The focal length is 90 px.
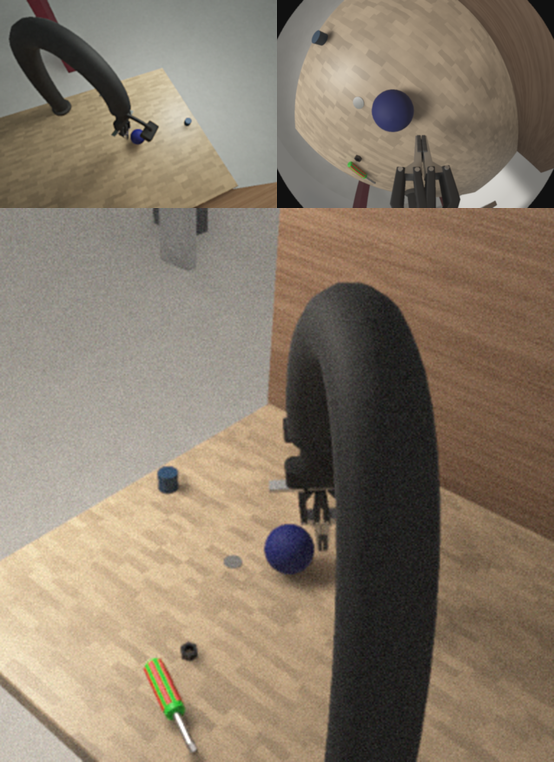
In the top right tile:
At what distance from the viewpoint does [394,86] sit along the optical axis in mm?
168

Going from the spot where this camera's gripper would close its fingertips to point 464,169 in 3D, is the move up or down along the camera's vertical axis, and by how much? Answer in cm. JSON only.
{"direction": "down", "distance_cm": 22.4}

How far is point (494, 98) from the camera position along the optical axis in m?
0.213

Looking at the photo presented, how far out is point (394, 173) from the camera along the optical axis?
239mm

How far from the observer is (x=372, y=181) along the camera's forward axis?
226 mm

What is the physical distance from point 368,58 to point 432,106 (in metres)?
0.157

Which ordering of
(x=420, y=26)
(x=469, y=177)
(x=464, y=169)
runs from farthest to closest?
(x=469, y=177)
(x=464, y=169)
(x=420, y=26)

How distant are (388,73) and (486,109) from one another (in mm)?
269

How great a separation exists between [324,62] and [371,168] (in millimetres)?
316

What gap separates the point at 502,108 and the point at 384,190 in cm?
237.1

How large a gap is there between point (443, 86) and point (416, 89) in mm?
54

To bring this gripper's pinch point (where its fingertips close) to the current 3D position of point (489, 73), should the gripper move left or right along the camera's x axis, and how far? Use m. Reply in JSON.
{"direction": "right", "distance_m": 0.187}

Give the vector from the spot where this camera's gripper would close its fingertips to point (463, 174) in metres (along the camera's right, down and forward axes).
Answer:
(0.212, 0.270, 0.189)

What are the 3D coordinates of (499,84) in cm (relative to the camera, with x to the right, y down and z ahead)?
(25.2, -5.8, 20.3)

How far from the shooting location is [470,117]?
21.4cm

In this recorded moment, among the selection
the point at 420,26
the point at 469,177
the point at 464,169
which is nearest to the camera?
the point at 420,26

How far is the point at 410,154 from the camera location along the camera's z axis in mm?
220

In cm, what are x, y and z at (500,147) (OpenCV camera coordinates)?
(44.9, 23.0, 31.9)

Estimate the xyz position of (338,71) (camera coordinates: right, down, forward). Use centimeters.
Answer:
(-15.7, -6.6, 14.0)

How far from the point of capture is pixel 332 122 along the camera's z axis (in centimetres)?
16.7

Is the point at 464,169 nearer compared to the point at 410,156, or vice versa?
the point at 410,156

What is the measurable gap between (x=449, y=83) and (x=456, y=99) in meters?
0.041

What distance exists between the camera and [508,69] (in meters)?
0.193

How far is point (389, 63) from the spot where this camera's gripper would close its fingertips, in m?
0.139

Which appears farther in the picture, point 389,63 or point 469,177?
point 469,177

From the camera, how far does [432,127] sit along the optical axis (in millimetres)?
204
